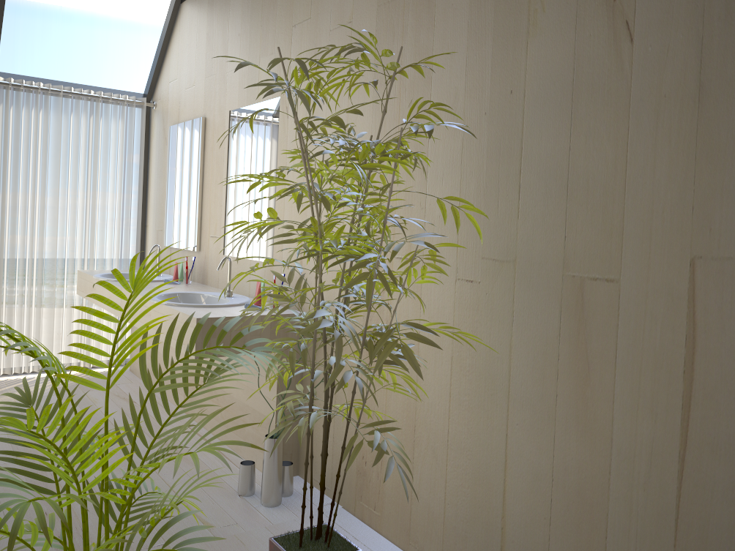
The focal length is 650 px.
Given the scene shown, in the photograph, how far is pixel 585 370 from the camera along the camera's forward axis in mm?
1812

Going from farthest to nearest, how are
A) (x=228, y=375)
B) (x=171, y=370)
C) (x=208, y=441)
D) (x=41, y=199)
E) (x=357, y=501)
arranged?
1. (x=41, y=199)
2. (x=357, y=501)
3. (x=228, y=375)
4. (x=171, y=370)
5. (x=208, y=441)

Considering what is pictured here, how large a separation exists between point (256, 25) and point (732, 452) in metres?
3.06

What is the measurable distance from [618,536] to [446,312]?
2.81ft

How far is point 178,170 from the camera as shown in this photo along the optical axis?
4467 mm

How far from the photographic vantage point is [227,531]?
8.41ft

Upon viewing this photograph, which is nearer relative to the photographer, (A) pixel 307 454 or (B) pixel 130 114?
(A) pixel 307 454

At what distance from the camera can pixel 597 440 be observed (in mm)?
1786

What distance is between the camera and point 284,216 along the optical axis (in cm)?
325

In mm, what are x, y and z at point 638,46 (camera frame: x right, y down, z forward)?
(707, -597, 1654)

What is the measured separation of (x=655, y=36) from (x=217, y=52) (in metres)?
2.99

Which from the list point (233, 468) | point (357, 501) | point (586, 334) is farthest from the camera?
point (233, 468)

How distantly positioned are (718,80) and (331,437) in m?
2.07

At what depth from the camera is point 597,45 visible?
1.75 meters

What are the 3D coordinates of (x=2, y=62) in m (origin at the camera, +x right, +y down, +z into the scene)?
(-7.52, -4.38, 13.12)

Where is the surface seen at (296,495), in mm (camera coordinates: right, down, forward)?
(-314, 966, 2916)

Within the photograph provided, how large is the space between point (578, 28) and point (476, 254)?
0.76m

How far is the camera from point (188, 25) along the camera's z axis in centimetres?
440

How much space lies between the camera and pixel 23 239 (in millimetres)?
4580

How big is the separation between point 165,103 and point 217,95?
1038 millimetres

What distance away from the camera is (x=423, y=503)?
2386 millimetres

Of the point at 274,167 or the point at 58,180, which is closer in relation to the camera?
the point at 274,167

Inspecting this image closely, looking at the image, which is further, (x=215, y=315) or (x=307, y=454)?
(x=215, y=315)
